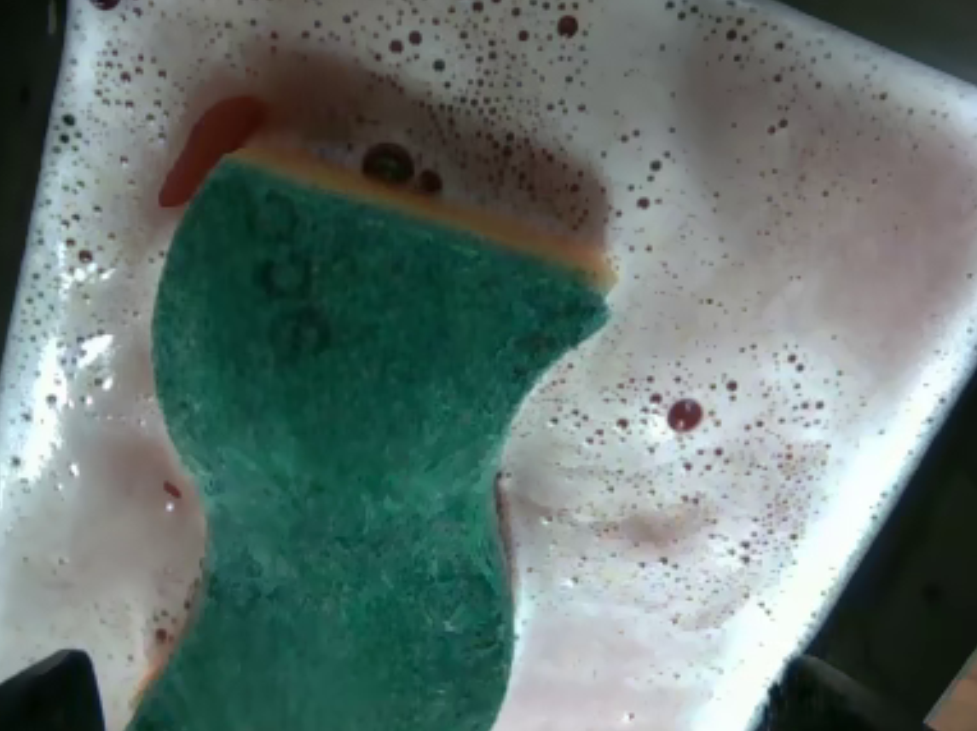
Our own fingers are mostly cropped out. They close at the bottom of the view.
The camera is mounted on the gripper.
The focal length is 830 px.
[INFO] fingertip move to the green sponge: 0.9 cm left, 3.0 cm up, 4.7 cm forward
